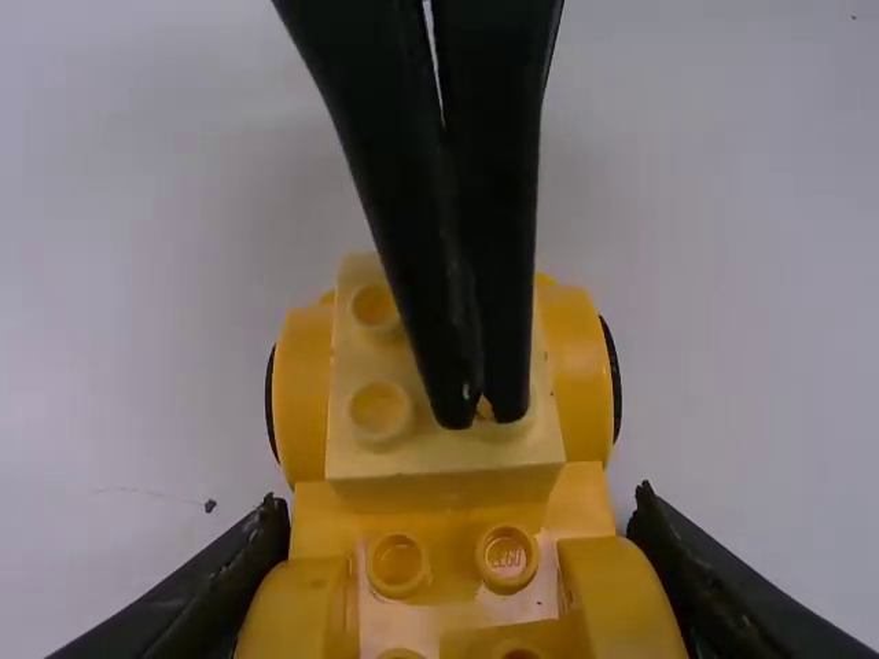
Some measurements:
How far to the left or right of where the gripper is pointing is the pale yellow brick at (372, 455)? Probably 1.1 centimeters to the left.
